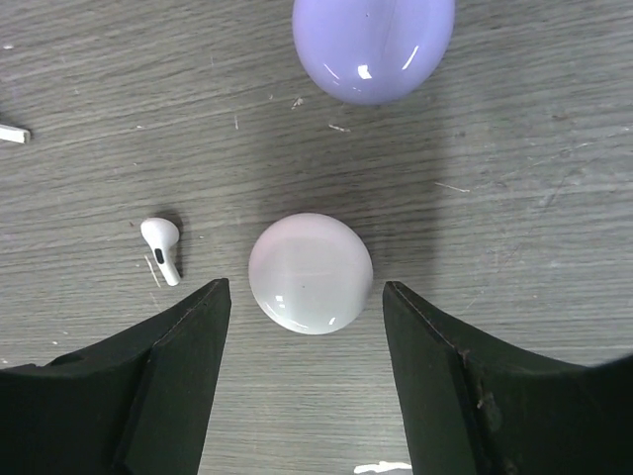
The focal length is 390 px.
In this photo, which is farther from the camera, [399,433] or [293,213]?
[399,433]

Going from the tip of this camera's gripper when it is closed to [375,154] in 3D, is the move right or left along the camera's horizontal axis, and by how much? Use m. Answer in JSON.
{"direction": "right", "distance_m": 0.026}

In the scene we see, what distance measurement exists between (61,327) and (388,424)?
17.9 cm

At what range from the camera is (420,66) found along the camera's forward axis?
0.378ft

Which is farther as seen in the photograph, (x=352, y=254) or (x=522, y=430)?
(x=352, y=254)

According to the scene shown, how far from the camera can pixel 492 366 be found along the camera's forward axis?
65mm

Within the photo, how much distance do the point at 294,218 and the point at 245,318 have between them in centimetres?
6.2

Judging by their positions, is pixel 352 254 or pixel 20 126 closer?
pixel 352 254

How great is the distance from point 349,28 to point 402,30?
1.5cm

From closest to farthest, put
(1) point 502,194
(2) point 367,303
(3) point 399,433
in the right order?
(1) point 502,194 < (2) point 367,303 < (3) point 399,433

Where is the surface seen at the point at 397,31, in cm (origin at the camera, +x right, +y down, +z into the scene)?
(2.5, -6.1, 11.1)

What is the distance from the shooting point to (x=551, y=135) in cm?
13.0

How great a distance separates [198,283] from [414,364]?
0.366 ft

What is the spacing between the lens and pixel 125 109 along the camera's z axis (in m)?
0.16

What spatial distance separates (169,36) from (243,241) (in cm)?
8.5

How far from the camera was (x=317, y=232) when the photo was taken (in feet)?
0.46

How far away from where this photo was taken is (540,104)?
0.13m

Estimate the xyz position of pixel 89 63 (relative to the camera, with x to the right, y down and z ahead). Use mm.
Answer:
(-90, -72, 156)

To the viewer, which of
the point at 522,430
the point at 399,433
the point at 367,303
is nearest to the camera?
the point at 522,430

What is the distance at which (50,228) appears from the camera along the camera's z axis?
0.616 feet

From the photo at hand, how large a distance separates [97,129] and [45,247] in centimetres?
7.2

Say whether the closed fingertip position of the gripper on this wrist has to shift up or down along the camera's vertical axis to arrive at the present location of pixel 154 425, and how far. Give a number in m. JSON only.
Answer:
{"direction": "down", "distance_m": 0.021}

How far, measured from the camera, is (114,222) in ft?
0.59

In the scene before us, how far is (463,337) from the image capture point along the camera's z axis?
8.8 cm

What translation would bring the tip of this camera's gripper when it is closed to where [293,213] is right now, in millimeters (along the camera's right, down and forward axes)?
(-5, -30, 10)

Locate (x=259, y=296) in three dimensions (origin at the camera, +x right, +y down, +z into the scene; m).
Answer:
(-0.020, 0.021, 0.149)

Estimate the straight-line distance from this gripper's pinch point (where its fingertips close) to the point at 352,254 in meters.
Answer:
0.02
